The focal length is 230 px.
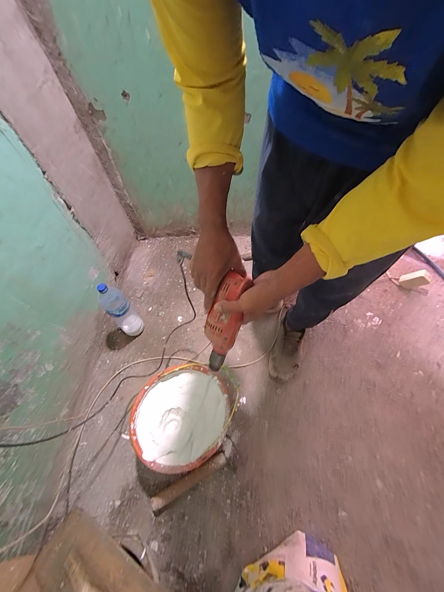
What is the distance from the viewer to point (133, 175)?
1.030m

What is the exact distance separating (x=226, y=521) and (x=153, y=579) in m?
0.239

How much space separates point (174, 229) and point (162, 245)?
4.52 inches

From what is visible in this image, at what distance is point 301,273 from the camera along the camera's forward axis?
0.387 metres

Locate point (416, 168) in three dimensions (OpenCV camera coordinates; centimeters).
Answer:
(19.8, -12.9, 23.7)

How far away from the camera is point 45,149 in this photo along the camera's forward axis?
0.706 metres

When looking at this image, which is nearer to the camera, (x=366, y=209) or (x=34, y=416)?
(x=366, y=209)

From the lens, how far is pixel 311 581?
1.742ft

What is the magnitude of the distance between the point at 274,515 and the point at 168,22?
108.4 centimetres

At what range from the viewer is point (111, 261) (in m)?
1.077

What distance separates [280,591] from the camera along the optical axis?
391 millimetres

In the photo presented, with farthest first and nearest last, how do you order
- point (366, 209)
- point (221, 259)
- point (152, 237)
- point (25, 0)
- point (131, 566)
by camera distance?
point (152, 237) > point (25, 0) > point (131, 566) > point (221, 259) > point (366, 209)

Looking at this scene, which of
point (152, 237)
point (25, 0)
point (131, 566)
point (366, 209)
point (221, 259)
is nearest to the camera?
point (366, 209)

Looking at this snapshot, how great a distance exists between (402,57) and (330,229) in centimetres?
20.1

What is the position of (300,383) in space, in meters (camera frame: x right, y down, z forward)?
(0.303, 0.338, 0.894)

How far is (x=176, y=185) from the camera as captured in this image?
42.28 inches

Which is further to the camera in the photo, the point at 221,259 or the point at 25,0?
the point at 25,0

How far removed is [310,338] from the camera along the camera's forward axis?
994mm

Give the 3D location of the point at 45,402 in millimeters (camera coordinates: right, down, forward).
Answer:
(-531, 322, 700)

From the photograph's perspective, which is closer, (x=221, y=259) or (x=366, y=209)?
(x=366, y=209)

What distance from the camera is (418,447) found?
2.520 feet

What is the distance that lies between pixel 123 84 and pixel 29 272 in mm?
679

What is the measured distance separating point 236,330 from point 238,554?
2.261ft
